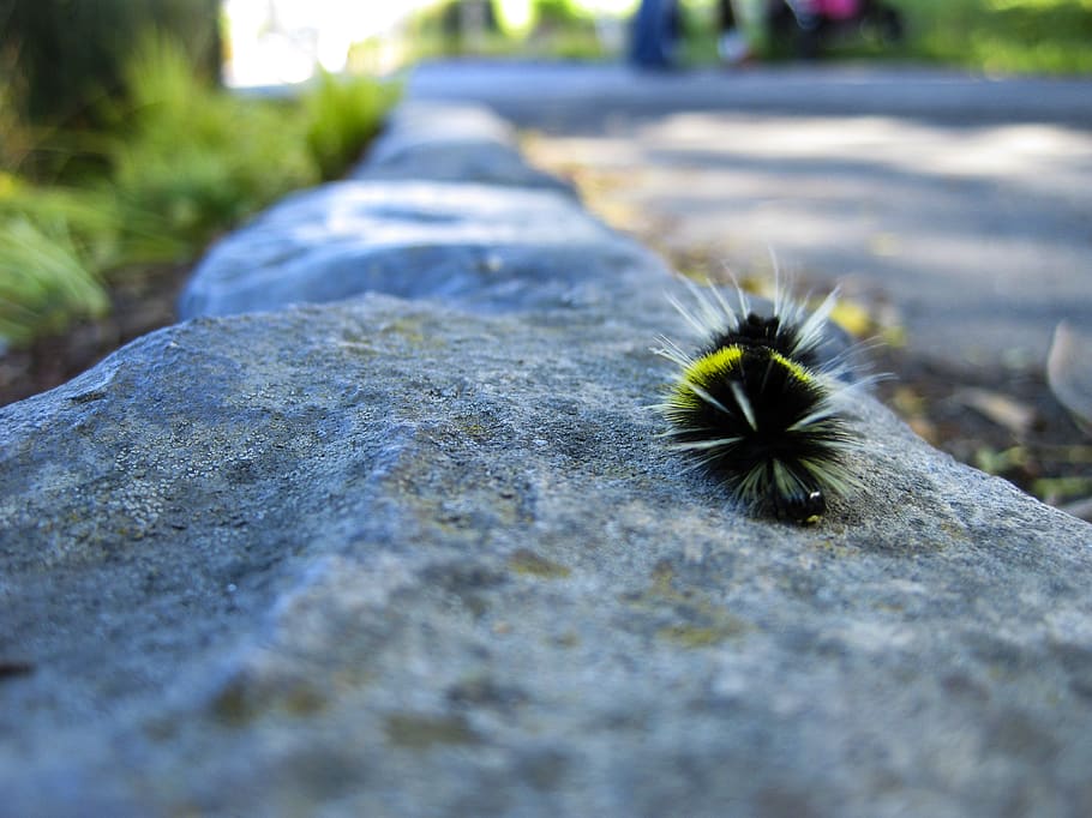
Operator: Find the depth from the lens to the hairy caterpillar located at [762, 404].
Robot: around 11 centimetres
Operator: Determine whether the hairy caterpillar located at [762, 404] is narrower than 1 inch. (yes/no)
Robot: yes
